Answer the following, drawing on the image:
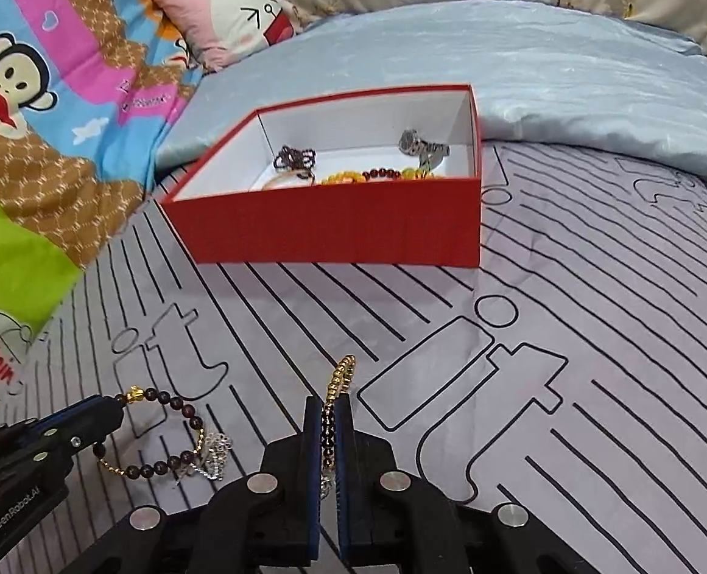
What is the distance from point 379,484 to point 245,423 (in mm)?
136

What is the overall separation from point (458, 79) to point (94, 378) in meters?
0.49

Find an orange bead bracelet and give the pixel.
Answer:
[357,175]

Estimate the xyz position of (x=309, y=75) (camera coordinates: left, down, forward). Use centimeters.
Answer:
(6.2, -33.0, 51.7)

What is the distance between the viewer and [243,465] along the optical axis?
0.17 m

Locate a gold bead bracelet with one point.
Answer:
(341, 373)

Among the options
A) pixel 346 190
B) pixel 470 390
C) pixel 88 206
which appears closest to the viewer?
pixel 470 390

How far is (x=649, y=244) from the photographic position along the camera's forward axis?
0.21 m

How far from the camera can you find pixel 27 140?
34.5 centimetres

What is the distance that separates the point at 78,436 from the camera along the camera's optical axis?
131 millimetres

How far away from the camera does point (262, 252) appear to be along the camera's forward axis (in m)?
0.27

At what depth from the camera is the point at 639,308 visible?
18.2cm

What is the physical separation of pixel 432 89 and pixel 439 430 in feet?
0.97

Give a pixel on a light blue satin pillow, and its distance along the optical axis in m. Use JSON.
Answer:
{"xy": [600, 90], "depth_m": 0.346}

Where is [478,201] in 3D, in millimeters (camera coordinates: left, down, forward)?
(-69, -48, 197)

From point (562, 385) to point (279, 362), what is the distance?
157 mm

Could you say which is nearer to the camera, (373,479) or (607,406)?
(373,479)

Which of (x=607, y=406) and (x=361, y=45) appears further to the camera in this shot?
(x=361, y=45)

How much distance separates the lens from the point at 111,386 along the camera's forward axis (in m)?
0.22

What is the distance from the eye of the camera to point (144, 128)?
47.5cm
